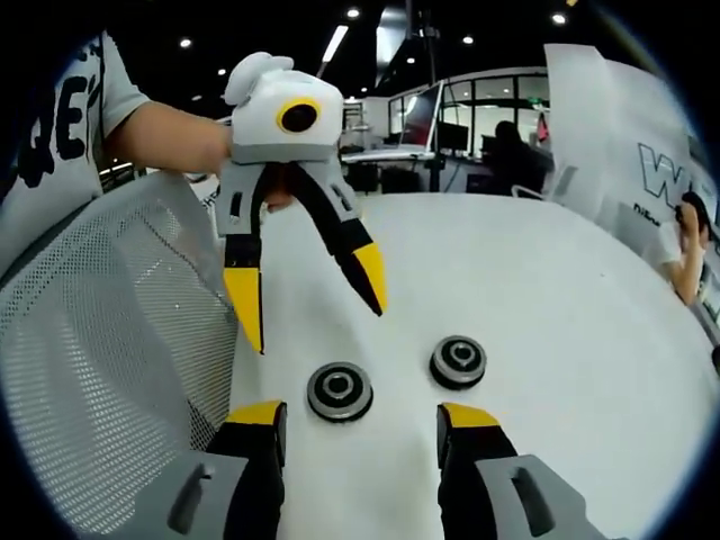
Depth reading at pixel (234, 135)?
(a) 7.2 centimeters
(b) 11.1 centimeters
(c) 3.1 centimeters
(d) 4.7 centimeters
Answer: b
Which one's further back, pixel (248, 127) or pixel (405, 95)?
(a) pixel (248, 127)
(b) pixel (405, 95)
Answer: b
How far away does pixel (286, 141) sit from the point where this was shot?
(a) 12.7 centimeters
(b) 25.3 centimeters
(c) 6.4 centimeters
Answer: a
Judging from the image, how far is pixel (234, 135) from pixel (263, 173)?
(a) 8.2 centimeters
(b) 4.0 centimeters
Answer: b
